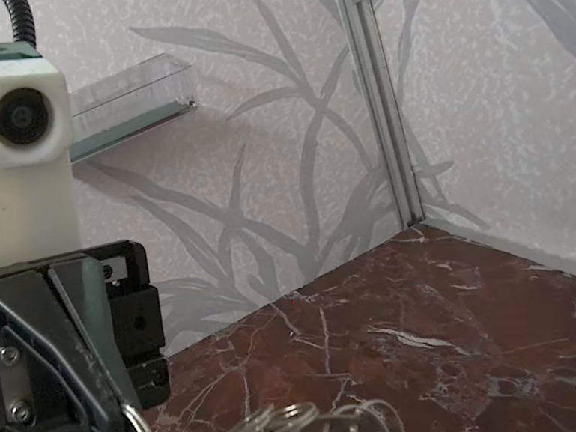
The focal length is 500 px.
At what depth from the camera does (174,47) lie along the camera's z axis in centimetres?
75.5

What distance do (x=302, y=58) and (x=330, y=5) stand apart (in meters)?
0.09

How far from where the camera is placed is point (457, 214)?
89.7 cm

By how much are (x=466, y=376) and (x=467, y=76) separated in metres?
0.37

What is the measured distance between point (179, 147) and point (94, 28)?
0.21 meters

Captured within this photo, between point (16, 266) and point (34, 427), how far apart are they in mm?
59

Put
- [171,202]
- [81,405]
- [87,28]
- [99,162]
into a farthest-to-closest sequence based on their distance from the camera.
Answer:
[171,202] > [99,162] > [87,28] > [81,405]

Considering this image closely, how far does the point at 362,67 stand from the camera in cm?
88.2

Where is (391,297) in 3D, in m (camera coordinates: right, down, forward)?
(0.128, 0.106, 0.748)

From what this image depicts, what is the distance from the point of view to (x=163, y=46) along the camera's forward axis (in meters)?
0.75

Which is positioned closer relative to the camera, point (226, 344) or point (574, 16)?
point (574, 16)

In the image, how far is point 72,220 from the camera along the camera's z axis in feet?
0.64

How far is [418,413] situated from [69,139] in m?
0.49

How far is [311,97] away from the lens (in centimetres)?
87.1

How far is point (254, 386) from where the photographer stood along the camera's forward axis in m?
0.66

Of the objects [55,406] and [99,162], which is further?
[99,162]

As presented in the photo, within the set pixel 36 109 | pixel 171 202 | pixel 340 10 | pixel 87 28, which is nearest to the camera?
pixel 36 109

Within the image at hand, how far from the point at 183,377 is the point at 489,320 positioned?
389mm

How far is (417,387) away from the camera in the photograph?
59.0cm

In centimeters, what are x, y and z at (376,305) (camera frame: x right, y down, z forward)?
(10.8, 11.6, 74.3)

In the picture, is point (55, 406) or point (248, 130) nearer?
point (55, 406)

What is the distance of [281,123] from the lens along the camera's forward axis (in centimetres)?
85.7

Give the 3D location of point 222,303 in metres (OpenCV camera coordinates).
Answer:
(-0.120, 0.143, 0.876)
